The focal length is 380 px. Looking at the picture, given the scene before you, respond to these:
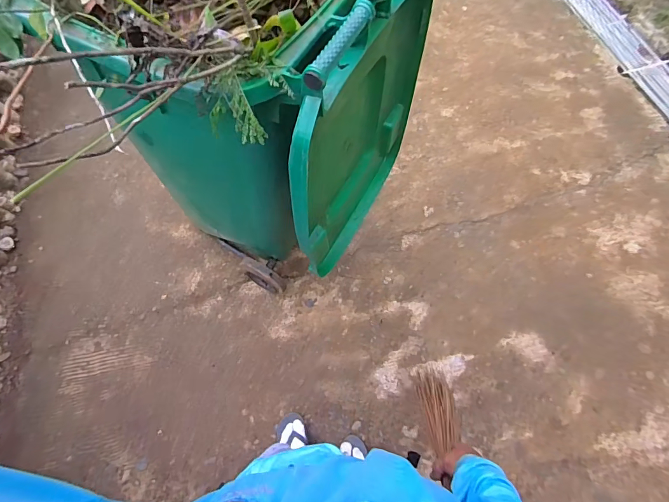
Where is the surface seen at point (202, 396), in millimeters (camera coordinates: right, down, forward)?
(-458, 505, 1269)

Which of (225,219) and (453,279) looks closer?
(225,219)

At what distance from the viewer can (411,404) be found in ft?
4.355

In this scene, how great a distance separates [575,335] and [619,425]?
319 mm

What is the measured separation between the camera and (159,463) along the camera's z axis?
1.179m

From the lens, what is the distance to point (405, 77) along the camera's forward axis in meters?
1.053

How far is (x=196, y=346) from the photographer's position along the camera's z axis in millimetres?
1334

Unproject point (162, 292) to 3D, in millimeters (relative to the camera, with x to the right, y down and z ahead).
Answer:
(-667, 161, 1401)

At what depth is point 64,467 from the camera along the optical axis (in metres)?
1.136

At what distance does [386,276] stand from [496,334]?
0.447 metres

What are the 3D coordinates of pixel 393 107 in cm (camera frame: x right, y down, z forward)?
(16.1, -40.5, 108.7)

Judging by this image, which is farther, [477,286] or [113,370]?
[477,286]

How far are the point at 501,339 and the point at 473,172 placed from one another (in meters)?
0.728

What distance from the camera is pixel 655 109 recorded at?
78.59 inches

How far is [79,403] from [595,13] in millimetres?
3080

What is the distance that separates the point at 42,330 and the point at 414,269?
1.427m

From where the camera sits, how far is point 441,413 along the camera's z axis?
2.925 feet

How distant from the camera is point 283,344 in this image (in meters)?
1.367

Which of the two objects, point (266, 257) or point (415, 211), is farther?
point (415, 211)

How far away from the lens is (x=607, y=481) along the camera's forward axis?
1351 mm

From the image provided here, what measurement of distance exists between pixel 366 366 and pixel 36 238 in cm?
139.5
